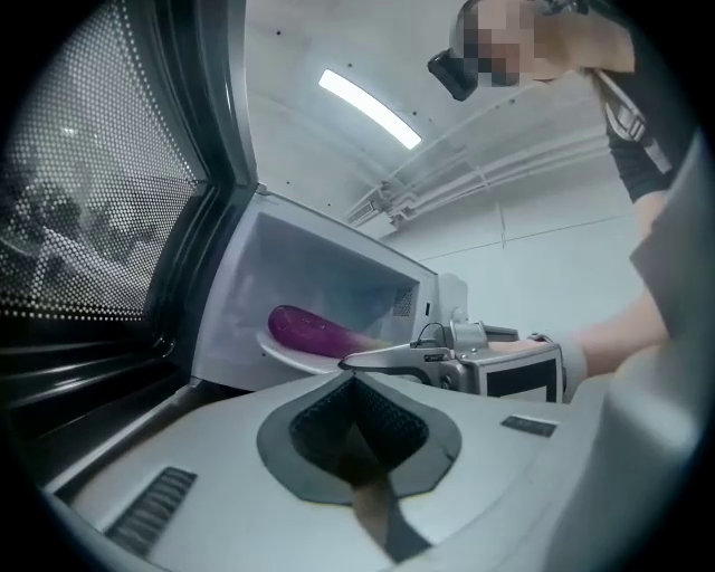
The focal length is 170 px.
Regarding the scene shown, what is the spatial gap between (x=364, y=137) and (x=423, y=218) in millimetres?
1673

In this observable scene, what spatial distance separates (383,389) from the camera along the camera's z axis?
7.8 centimetres

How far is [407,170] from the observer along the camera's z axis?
2.419 m

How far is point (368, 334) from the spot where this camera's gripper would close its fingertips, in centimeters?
27.7

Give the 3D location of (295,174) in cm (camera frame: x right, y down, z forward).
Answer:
(-124.6, -222.1, 290.0)

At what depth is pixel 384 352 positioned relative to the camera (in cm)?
14.9

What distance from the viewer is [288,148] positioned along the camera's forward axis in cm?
232.5

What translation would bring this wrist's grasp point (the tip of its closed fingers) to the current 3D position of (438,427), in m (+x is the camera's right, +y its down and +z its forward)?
(0.020, -0.004, -0.065)

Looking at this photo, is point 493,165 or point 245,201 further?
point 493,165

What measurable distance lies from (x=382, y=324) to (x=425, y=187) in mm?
2920

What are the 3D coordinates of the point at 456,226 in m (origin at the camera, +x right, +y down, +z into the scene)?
(1.463, -0.888, 2.225)

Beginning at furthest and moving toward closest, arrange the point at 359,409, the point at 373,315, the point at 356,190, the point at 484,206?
1. the point at 356,190
2. the point at 484,206
3. the point at 373,315
4. the point at 359,409

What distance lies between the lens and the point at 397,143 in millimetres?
1997

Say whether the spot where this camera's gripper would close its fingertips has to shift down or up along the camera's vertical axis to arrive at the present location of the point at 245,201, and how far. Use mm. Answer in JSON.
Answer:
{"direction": "up", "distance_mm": 144}

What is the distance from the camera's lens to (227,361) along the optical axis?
0.154 meters

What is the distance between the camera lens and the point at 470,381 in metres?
0.091

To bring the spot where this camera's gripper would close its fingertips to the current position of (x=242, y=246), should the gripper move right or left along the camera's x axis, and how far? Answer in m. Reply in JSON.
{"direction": "left", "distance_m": 0.142}

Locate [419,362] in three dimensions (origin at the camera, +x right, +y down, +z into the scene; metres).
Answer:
(0.056, 0.070, 0.141)

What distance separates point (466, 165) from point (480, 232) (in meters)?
1.150

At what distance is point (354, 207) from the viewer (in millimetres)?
2976

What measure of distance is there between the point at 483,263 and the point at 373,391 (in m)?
2.263

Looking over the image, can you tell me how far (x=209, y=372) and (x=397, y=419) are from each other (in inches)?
7.97

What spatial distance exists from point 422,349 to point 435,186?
3108 mm

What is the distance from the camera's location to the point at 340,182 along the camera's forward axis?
2.953 metres

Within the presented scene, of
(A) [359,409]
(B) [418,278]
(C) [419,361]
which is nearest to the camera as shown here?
(A) [359,409]

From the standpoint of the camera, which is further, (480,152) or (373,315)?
(480,152)

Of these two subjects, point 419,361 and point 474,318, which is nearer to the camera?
point 419,361
